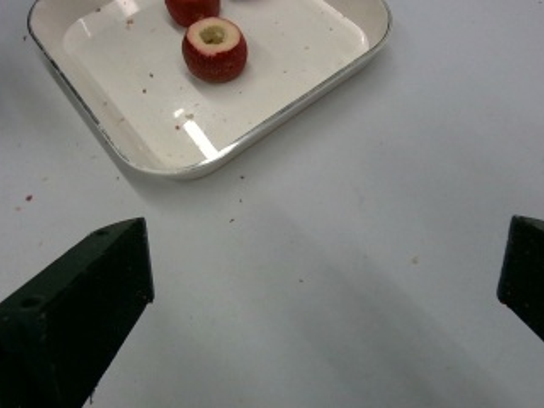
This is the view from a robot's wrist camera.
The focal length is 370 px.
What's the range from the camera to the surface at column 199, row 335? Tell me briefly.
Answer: Looking through the camera, the surface at column 199, row 335 is about 140 millimeters away.
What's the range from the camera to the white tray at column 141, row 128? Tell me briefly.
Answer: Looking through the camera, the white tray at column 141, row 128 is about 181 millimeters away.
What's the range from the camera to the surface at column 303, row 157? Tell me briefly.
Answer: Looking through the camera, the surface at column 303, row 157 is about 170 millimeters away.
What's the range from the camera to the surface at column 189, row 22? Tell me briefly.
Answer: Looking through the camera, the surface at column 189, row 22 is about 201 millimeters away.
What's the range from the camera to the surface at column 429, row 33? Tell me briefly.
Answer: Looking through the camera, the surface at column 429, row 33 is about 199 millimeters away.
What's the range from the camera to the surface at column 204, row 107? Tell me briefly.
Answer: Looking through the camera, the surface at column 204, row 107 is about 183 millimeters away.
